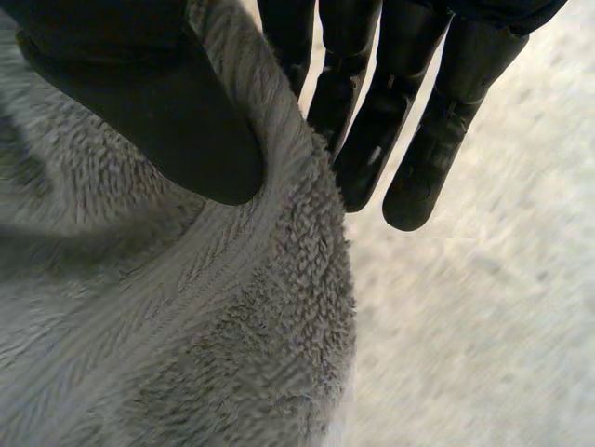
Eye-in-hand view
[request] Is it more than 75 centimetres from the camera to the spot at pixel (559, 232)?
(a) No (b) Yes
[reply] (a)
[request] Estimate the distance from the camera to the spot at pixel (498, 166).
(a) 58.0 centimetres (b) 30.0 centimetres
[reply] (a)
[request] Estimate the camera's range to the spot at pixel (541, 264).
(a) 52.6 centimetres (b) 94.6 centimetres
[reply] (a)
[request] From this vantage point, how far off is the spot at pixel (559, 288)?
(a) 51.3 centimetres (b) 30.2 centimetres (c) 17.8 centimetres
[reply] (a)
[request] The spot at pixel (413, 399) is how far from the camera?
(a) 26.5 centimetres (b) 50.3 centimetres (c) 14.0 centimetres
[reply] (b)
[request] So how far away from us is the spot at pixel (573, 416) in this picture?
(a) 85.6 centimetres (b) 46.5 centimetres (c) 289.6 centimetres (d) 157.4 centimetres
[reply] (b)
